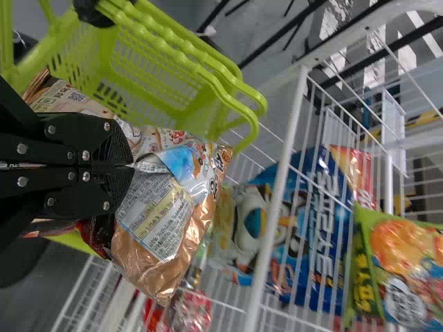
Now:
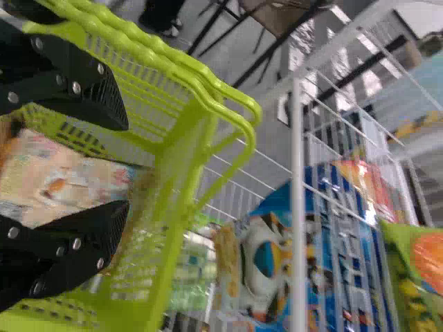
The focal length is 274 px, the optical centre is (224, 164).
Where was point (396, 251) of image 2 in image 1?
[360, 231]
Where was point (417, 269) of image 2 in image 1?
[372, 247]
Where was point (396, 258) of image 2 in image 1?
[358, 237]
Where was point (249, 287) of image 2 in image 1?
[237, 243]
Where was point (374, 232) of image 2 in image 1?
[349, 212]
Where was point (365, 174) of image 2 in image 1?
[355, 162]
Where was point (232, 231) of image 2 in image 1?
[230, 195]
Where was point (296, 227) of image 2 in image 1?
[275, 201]
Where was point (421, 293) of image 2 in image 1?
[369, 265]
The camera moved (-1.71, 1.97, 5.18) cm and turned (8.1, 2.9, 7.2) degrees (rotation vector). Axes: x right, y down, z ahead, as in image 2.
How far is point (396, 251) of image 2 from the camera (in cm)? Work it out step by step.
Match in image 1: (360, 231)
Lens distortion: small
With the camera's turn undone = (360, 231) rotated by (-8.1, -2.9, -7.2) degrees = (358, 254)
Shift in x = 358 − 396 = -38 px
Pixels from centre = 358 − 224 = 134 px
Depth = (focal length × move right − pixels from centre × move ahead) / shift = (274 × (-1.71) − 134 × 5.18) / (-38) = (-468.54 − 694.12) / (-38) = -1162.66 / (-38) = 30.6 cm
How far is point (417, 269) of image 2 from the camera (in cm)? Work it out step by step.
Match in image 1: (372, 247)
Lens distortion: small
With the camera's turn undone = (372, 247) rotated by (-8.1, -2.9, -7.2) degrees = (373, 269)
Shift in x = 373 − 417 = -44 px
Pixels from centre = 373 − 224 = 149 px
Depth = (focal length × move right − pixels from centre × move ahead) / shift = (274 × (-1.71) − 149 × 5.18) / (-44) = (-468.54 − 771.82) / (-44) = -1240.36 / (-44) = 28.2 cm
